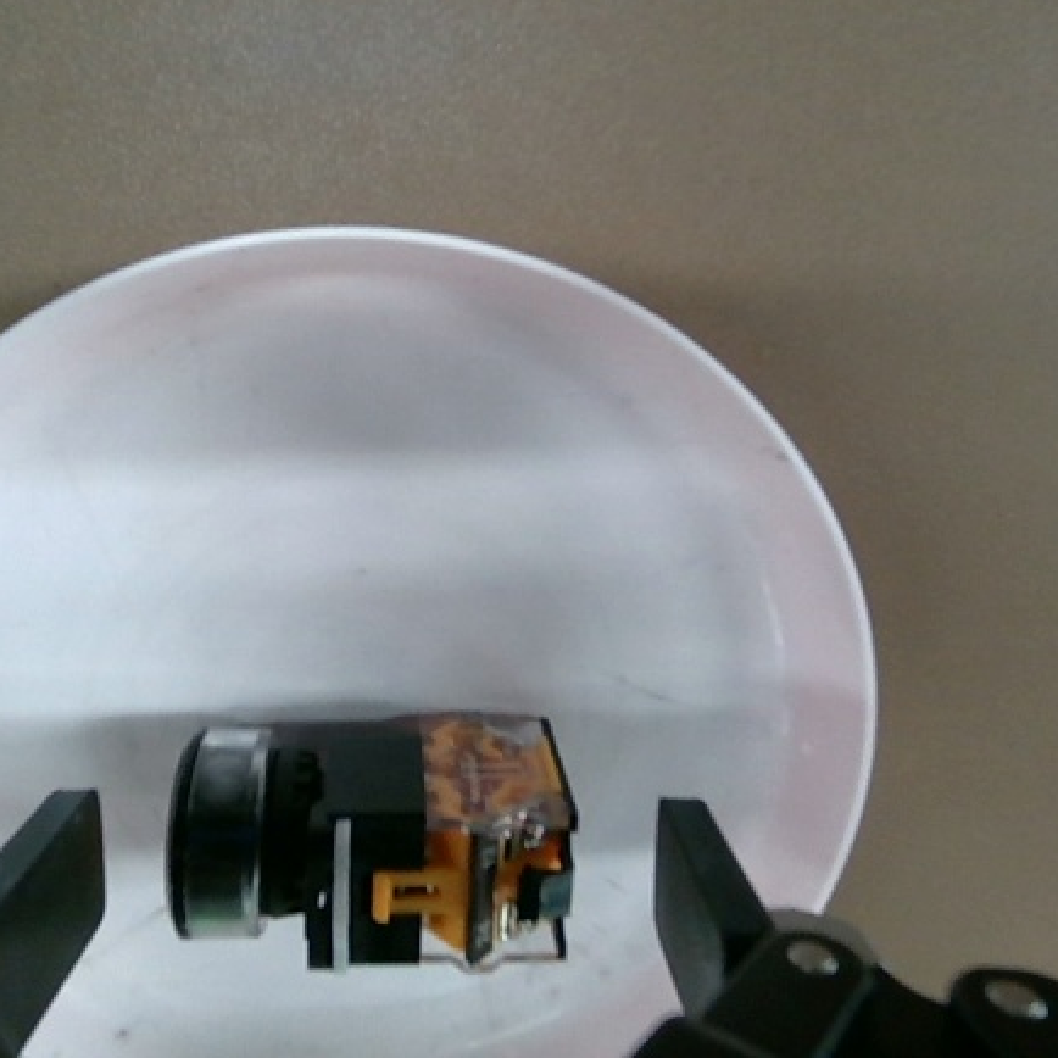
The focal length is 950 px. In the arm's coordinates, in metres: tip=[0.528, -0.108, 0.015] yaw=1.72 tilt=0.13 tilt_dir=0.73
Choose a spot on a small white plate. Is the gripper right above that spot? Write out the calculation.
Small white plate: at (301, 471)
Going straight down, the gripper lands at: (387, 820)
Error right in the picture ≈ -0.013 m
Error up in the picture ≈ 0.059 m
Picture right, in the arm's axes = (cos(yaw), sin(yaw)) = (cos(1.72), sin(1.72)) = (-0.149, 0.989)
Picture up, in the arm's axes = (-sin(yaw), cos(yaw)) = (-0.989, -0.149)
Move = error right × picture right + error up × picture up = -0.013 × (-0.149, 0.989) + 0.059 × (-0.989, -0.149) = (-0.056, -0.022) m
Goal = tip + move = (0.528, -0.108) + (-0.056, -0.022) = (0.472, -0.130) m
Length of the move = √((-0.056)² + (-0.022)²) = 0.060 m
Lined up (within 0.02 m)? 0.060 ≥ 0.02, so no
